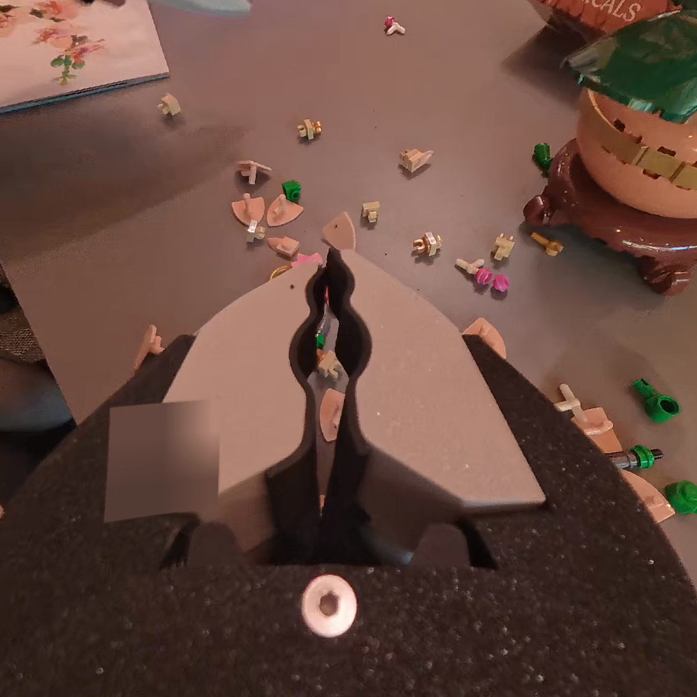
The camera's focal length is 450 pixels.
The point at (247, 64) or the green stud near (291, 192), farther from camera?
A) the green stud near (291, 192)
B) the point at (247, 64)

B)

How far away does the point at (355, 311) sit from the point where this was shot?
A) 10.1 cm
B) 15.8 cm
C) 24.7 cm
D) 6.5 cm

A)

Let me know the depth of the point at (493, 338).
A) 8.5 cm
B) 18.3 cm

B)

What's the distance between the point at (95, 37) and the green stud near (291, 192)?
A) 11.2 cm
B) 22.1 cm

B)

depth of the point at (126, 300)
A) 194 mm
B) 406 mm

A)

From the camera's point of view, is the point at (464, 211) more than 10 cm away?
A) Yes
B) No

A)

